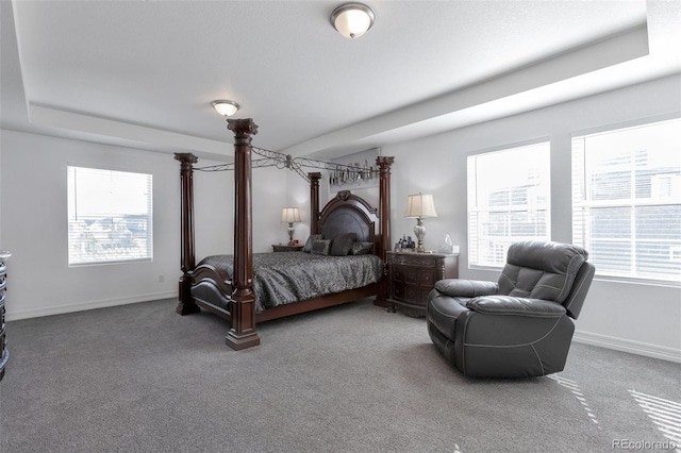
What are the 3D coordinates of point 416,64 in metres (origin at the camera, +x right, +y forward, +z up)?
(0.70, 2.96, 1.48)

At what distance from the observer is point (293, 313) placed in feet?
12.9

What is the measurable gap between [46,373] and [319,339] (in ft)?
7.60

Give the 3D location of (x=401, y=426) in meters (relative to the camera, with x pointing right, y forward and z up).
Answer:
(0.36, 1.92, -1.19)

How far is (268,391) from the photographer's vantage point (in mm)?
2346

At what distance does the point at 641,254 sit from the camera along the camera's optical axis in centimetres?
303

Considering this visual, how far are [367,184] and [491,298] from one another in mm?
3365

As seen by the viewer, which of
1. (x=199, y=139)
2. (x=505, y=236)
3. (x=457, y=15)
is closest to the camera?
(x=457, y=15)

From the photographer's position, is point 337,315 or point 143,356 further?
point 337,315

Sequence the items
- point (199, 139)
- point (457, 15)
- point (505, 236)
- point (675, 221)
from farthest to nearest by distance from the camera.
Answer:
point (199, 139), point (505, 236), point (675, 221), point (457, 15)

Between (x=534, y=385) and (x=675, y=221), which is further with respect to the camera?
(x=675, y=221)

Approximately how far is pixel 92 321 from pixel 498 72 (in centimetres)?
553

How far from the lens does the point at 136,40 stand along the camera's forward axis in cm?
255

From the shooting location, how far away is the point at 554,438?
1.80 m

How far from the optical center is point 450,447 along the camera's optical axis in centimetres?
174

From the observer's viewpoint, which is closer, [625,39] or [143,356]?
[625,39]

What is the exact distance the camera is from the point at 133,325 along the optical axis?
396cm

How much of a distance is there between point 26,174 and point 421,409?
18.3ft

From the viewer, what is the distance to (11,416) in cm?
205

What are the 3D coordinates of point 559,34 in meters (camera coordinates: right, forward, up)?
(1.70, 2.52, 1.49)

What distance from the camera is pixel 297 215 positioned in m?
6.59

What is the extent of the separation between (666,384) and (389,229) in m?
3.33

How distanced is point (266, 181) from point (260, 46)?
14.2ft
